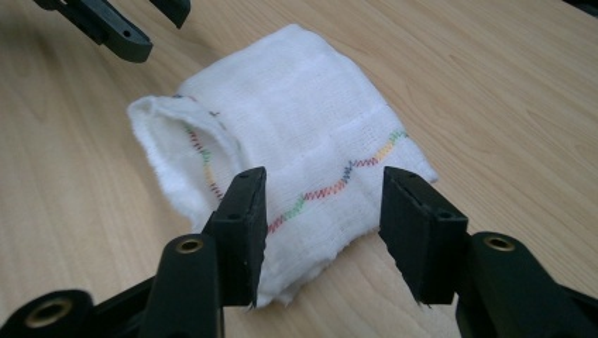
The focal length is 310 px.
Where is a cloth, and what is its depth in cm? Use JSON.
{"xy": [296, 119], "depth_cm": 17.3}
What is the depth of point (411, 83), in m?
0.24
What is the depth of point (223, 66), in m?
0.19
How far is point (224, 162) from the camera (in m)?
0.16
